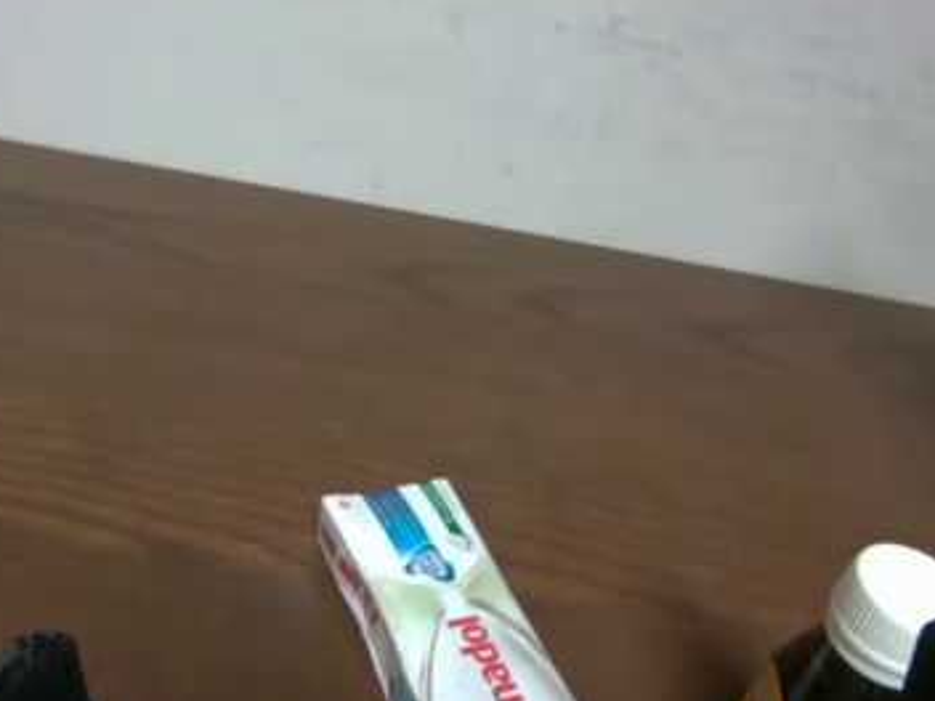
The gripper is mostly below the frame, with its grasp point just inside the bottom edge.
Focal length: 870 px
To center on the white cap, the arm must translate right.
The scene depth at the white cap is 206 millimeters.
